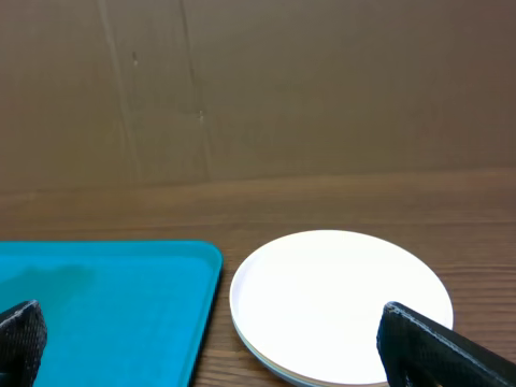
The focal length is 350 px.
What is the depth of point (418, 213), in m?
0.448
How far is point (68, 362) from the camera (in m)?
0.316
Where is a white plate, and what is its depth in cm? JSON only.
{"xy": [316, 283], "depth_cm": 35.2}
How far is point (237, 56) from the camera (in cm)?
55.2
